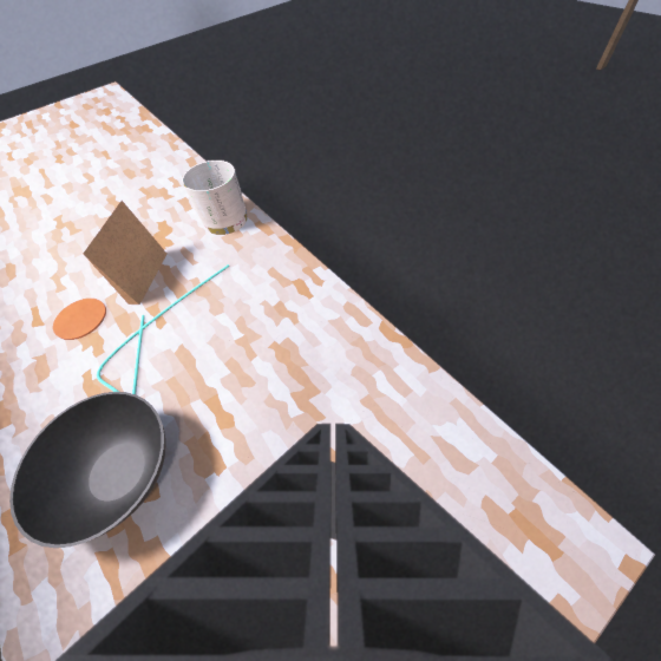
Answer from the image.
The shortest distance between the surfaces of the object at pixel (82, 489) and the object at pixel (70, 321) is 17cm.
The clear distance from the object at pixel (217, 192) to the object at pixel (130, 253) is 9cm.
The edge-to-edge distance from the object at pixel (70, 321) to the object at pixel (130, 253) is 4cm.
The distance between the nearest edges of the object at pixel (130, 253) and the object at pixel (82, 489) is 20cm.
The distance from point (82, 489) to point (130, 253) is 36cm.
